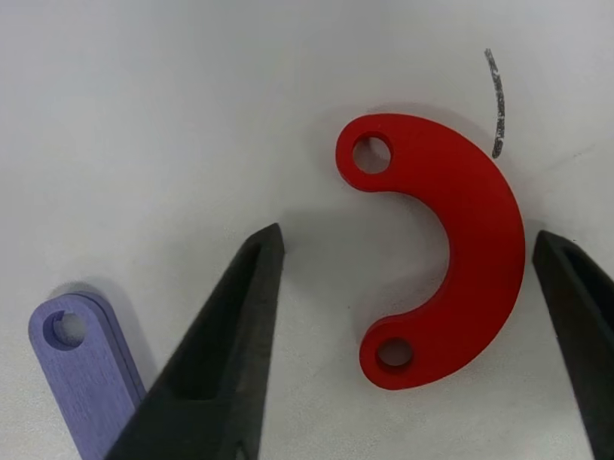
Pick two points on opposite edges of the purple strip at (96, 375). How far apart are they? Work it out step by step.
True span ≈ 2.0 cm
Endpoints: (53, 394), (133, 361)
Apparent span = √((133 - 53)² + (394 - 361)²) = 87 px
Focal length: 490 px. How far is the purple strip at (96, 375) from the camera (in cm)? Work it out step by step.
Depth = focal length · true span / apparent span = 490 · 2.0 / 87 = 11.3 cm
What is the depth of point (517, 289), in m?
0.122
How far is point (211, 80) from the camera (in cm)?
11.2
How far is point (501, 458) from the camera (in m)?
0.134
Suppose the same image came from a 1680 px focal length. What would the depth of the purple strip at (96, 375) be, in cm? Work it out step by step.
Depth = focal length · true span / apparent span = 1680 · 2.0 / 87 = 38.6 cm
